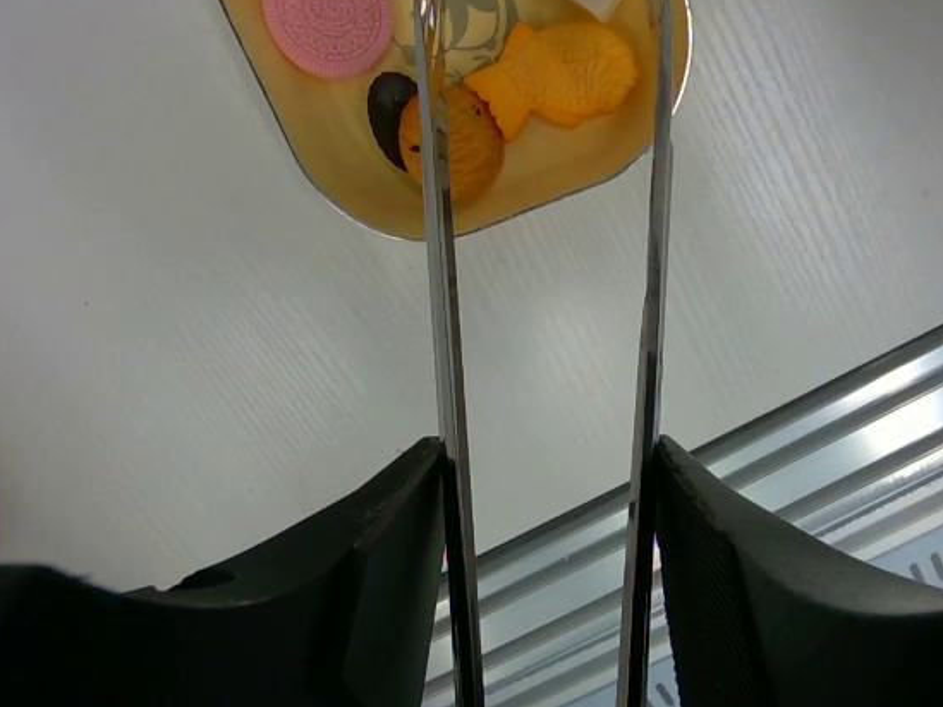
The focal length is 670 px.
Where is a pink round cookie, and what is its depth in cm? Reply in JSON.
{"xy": [323, 0], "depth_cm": 23.1}
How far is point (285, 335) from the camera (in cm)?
28.6
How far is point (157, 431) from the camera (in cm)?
29.8
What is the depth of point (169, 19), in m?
0.246
